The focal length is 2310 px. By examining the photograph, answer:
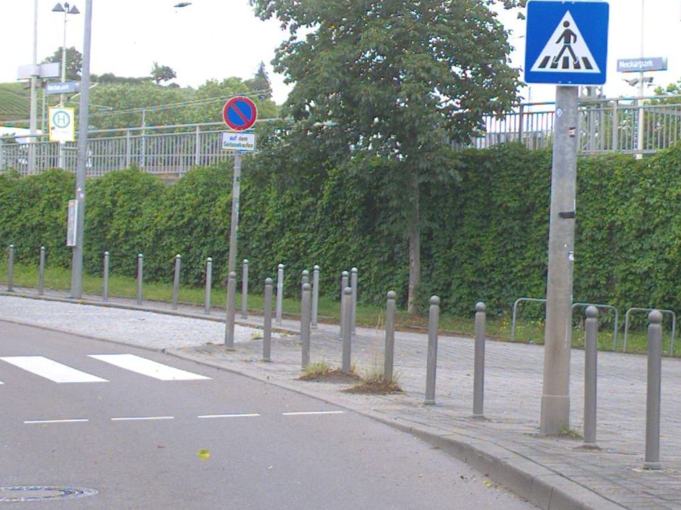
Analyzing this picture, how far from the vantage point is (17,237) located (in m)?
56.3

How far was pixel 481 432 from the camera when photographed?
16.5m

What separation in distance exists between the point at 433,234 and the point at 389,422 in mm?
26761

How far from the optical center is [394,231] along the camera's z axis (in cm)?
4811

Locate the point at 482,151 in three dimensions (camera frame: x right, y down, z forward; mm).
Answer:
(2870, -2081, 46590)

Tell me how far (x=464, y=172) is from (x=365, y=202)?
5.40m

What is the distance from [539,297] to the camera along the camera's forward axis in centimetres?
4508

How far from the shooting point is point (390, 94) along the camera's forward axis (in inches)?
1690

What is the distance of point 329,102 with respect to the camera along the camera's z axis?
151 ft

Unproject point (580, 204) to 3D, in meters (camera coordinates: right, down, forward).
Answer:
(4.62, -0.97, 44.36)

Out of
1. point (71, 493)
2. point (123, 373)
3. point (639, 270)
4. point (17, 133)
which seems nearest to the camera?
point (71, 493)

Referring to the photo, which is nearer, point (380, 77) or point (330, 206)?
point (380, 77)

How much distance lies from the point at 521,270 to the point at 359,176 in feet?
16.2

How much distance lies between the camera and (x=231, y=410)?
19337 millimetres

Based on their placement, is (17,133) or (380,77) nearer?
(380,77)

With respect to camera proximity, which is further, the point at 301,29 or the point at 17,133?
the point at 17,133

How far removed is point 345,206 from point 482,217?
3.78 metres

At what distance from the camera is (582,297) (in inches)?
1743

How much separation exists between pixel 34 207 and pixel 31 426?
1502 inches

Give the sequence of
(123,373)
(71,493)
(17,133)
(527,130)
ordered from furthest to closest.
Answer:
(17,133) > (527,130) > (123,373) > (71,493)

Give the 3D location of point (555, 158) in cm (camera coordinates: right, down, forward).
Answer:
(421, -188, 4505)

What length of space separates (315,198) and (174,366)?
24814mm

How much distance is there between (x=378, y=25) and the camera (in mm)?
44264
